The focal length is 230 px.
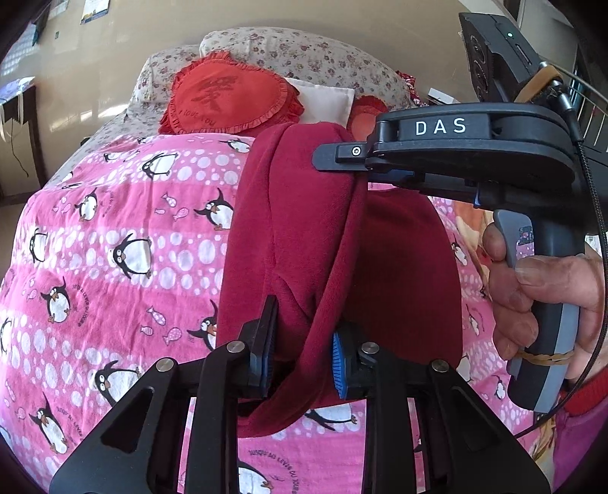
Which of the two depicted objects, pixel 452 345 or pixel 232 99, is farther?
pixel 232 99

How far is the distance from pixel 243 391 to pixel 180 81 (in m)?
0.818

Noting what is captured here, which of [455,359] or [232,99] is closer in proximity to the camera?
[455,359]

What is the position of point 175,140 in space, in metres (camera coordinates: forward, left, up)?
(0.300, 0.195, 0.170)

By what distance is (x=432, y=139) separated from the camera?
6.3 centimetres

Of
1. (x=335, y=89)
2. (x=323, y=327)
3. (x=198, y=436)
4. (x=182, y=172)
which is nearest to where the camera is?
(x=198, y=436)

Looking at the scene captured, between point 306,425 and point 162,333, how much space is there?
0.158 meters

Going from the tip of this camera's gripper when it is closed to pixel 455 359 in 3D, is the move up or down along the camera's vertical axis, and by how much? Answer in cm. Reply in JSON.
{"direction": "down", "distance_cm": 8.1}

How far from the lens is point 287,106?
557 mm

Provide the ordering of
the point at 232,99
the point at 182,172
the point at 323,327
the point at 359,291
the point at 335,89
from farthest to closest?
the point at 335,89, the point at 232,99, the point at 182,172, the point at 359,291, the point at 323,327

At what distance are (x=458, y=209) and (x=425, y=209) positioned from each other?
0.262 metres

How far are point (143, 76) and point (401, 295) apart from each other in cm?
95.2

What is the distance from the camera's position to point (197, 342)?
7.57 inches

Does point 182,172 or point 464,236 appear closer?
point 182,172

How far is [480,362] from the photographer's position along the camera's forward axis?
0.819 ft

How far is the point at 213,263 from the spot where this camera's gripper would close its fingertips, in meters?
0.133

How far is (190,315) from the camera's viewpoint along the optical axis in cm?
20.4

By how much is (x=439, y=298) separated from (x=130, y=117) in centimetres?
99.5

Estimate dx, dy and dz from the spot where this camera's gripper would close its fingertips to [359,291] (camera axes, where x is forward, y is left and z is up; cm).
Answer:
(4.3, -4.5, 0.2)

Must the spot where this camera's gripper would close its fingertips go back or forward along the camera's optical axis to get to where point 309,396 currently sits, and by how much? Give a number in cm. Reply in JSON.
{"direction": "back", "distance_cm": 3.7}

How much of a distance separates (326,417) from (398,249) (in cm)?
17.1

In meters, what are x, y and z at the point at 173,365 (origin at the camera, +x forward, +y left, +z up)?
(0.063, 0.043, -0.039)

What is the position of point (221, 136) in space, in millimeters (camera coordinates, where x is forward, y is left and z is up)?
(332, 128, 181)

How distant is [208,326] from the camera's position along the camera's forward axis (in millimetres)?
204

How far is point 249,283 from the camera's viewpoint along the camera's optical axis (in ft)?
0.390

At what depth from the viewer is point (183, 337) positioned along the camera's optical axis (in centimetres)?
19.0

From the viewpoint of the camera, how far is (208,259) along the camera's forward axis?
0.746 ft
